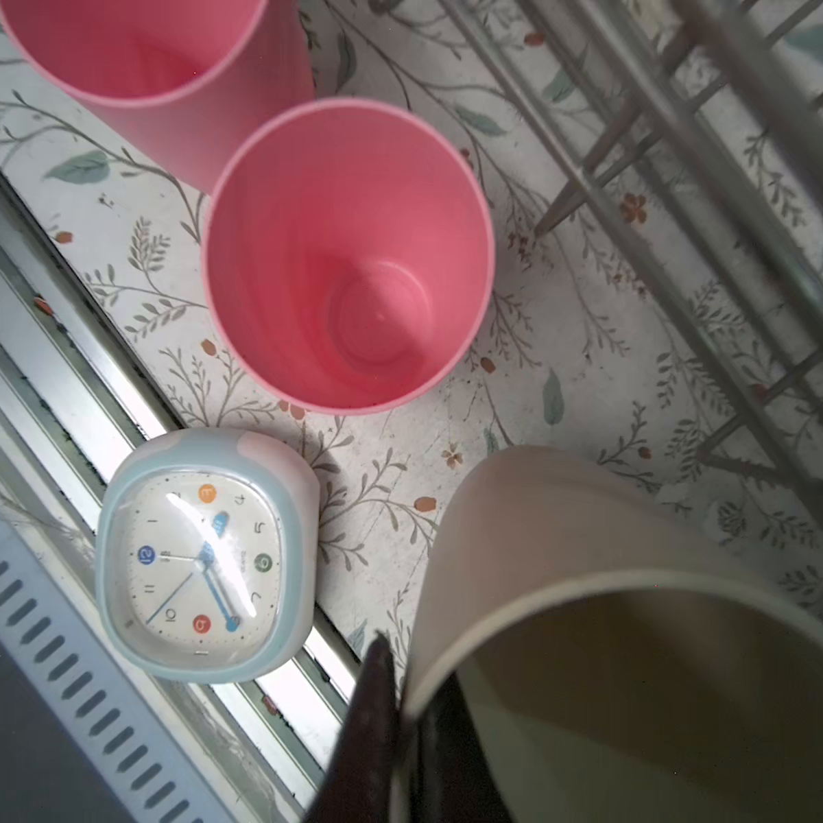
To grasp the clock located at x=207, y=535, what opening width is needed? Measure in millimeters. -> 92mm.
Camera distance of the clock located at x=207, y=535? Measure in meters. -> 0.202m.
